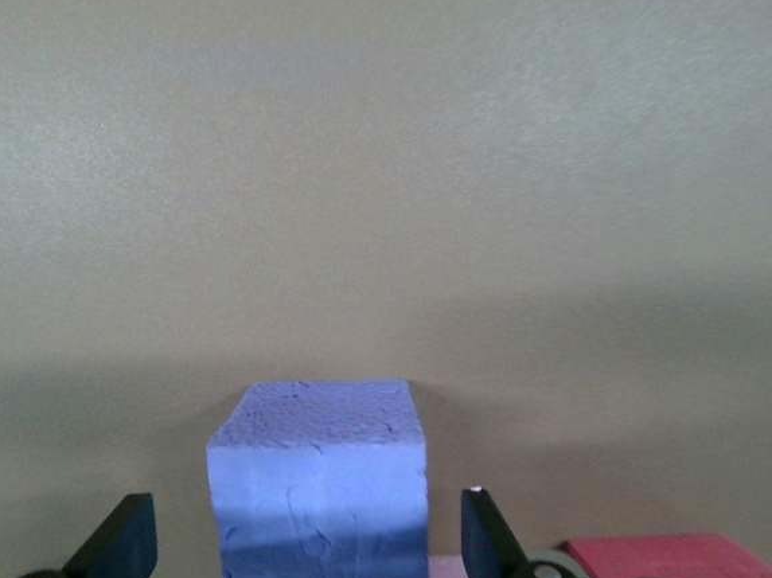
Question: Seen from in front of a backlit sign showing this photo, does the pink block @ x=708, y=562 appear to the left or right of the purple block @ x=316, y=464?
Answer: Right

Question: Which way would a fan aimed from the pink block @ x=708, y=562 at the purple block @ x=316, y=464 push the air, right or left as seen by the camera?
Answer: Left

Question: Measuring distance in pixels from the image's bottom edge, which of the purple block @ x=316, y=464 or the pink block @ x=708, y=562 is closer?
Answer: The pink block

